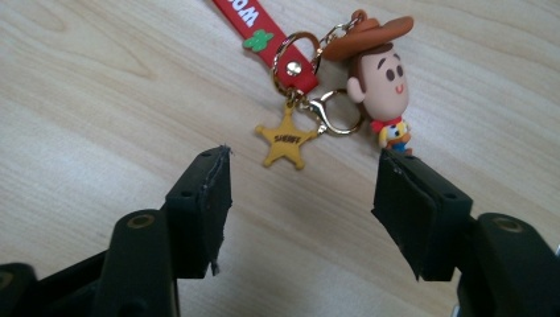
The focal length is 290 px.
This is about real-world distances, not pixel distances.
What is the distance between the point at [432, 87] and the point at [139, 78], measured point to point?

0.150 m

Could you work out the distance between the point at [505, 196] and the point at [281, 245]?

0.119 m

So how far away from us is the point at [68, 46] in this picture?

0.141 m

